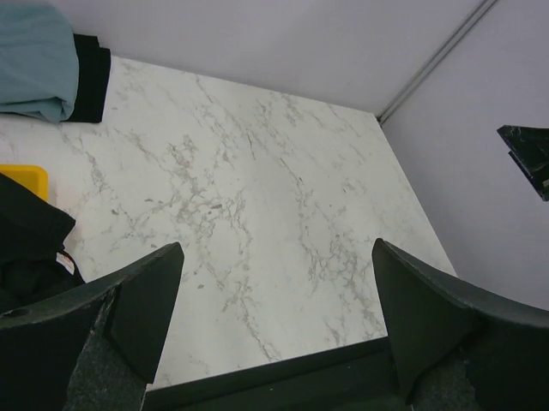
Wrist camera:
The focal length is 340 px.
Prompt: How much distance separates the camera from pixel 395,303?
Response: 11.9 centimeters

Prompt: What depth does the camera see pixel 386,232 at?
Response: 84.7 centimeters

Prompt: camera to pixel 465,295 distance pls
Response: 8.5 centimeters

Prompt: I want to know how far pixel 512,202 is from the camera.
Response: 83.7 centimeters

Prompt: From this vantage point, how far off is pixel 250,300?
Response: 58.6 centimeters

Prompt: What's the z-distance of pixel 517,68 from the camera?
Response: 83.3 centimeters

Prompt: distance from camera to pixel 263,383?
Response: 52.2 centimeters

